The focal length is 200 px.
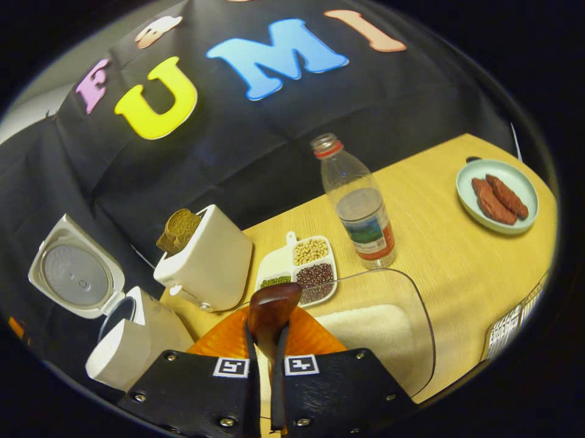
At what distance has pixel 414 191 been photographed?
0.361 m

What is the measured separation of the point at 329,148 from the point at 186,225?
31.1 cm

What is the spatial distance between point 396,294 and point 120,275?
524 millimetres

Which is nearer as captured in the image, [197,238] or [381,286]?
[381,286]

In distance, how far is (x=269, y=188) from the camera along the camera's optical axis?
594 mm

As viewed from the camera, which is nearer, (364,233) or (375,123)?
(364,233)

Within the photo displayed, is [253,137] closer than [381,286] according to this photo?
No

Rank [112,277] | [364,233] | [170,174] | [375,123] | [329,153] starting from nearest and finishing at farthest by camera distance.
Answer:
[329,153] → [364,233] → [112,277] → [375,123] → [170,174]

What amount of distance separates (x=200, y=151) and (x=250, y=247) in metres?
0.360

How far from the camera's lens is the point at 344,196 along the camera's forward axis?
0.210 metres

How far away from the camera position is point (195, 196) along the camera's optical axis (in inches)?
23.36

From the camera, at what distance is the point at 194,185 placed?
573 millimetres

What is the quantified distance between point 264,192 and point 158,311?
1.560ft

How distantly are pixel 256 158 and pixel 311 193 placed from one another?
20.6cm

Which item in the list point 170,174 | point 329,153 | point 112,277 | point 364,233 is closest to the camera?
point 329,153

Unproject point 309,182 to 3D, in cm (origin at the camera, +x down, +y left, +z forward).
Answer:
(-12.4, -5.3, 58.5)

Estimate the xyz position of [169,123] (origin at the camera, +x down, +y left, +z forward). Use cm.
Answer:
(-34.3, 36.5, 45.0)

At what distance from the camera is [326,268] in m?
0.327

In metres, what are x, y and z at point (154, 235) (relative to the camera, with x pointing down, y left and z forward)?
(0.078, 0.564, 0.660)

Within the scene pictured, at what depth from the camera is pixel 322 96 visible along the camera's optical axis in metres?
0.432

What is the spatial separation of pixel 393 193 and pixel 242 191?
1.425 feet

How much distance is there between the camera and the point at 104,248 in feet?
1.691

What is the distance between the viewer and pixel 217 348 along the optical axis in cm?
7.3
